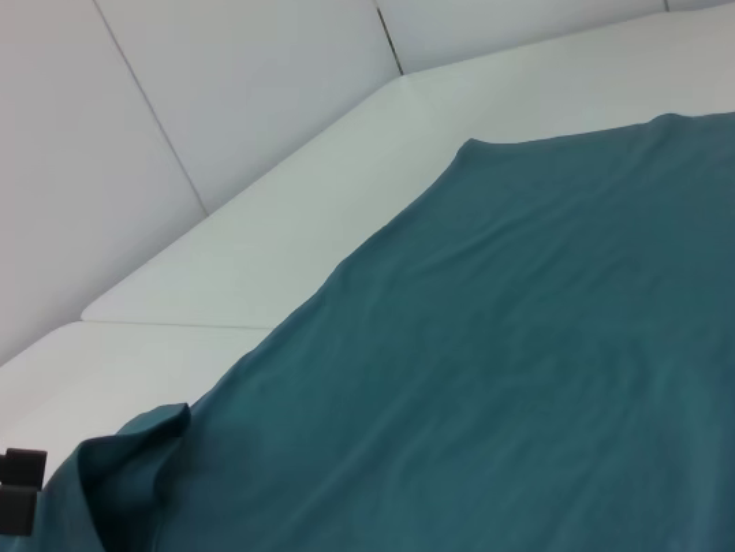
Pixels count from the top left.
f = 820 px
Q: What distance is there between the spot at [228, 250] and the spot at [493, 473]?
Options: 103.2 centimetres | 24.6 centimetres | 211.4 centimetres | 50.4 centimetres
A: 50.4 centimetres
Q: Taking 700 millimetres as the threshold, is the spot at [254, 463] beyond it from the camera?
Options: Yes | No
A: No
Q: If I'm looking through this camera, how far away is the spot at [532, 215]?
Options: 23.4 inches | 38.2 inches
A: 23.4 inches
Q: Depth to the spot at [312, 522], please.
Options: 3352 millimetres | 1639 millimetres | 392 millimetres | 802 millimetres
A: 392 millimetres
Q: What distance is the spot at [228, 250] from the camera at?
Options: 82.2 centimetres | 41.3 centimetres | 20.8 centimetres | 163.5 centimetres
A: 82.2 centimetres
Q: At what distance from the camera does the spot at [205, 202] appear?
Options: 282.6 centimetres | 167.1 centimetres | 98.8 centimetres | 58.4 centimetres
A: 98.8 centimetres
